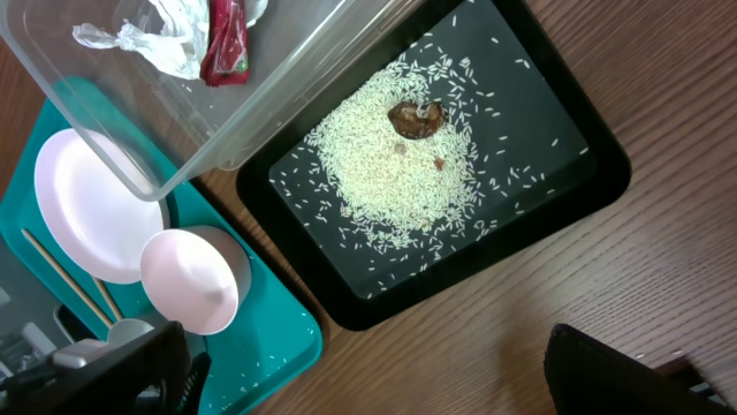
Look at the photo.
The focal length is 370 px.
What is the depth value of point (22,85)?
Its depth is about 429 millimetres.
What is the depth value of point (666,302)?
Its depth is about 302 millimetres.
What is the depth value of point (75,248)?
Its depth is about 459 millimetres.
What is the depth value of point (129,164)?
Its depth is about 297 millimetres.
What is the depth value of point (674,150)?
Its depth is about 267 millimetres.
